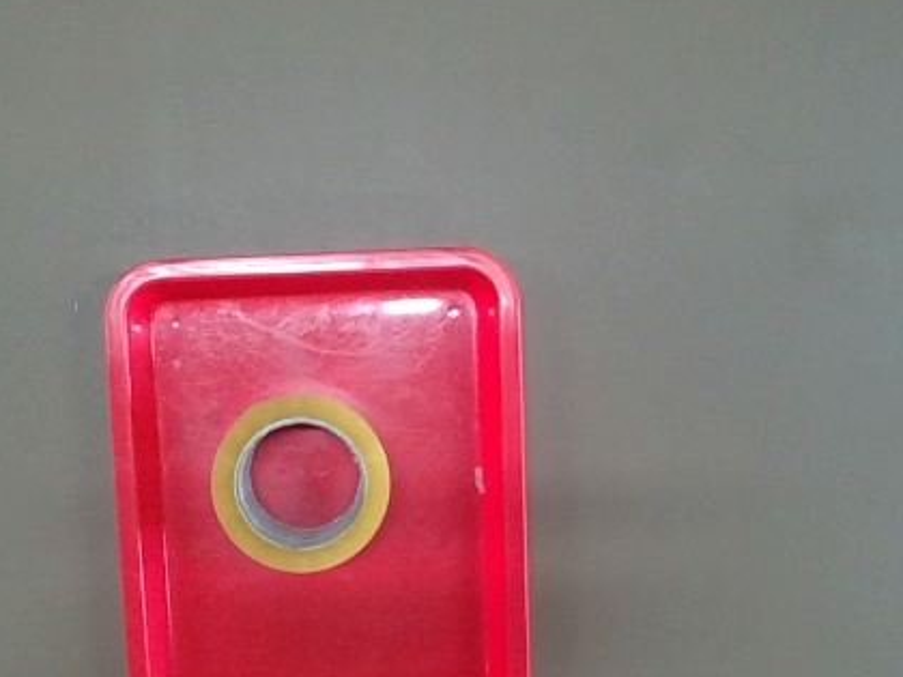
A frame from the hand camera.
When packing a bag, which of the red tray near <342, 617> or the tape is the bulkier item to fit in?
1: the tape
2: the red tray
2
Would it be a mistake to say the tape is smaller than the red tray near <342, 617>?
1: yes
2: no
2
To reach the tape from the image centre, should the gripper move towards or away from the image's left edge?
1: away from
2: towards
2
Splitting the image down the middle and listing items per half, on which half's list, left or right, does the tape not appear?
1: left
2: right
2
